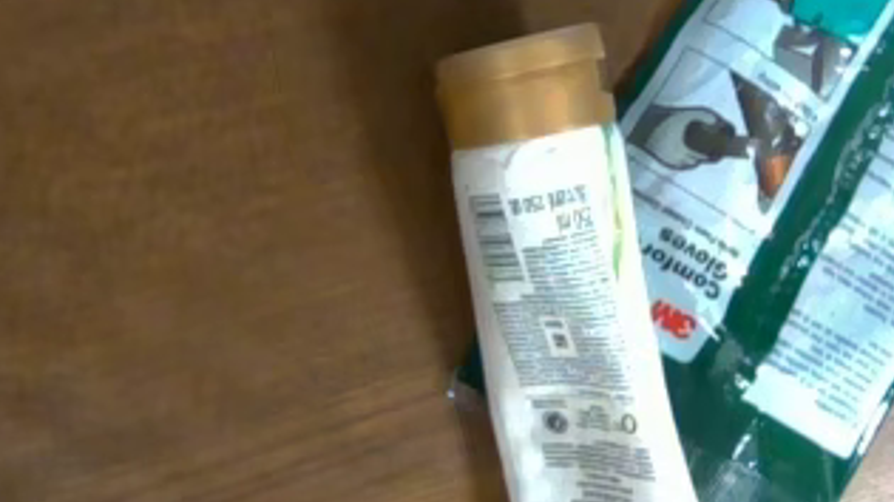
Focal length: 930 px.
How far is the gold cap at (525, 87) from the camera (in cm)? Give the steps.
Actual size ≈ 4.3 cm
Edge pixels: (442, 104), (601, 72)
Apparent size = √((601 - 442)² + (104 - 72)²) = 162 px
Depth = focal length · actual size / apparent size = 930 · 4.3 / 162 = 24.7 cm
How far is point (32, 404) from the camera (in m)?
0.275
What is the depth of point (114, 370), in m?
0.278
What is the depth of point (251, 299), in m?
0.283
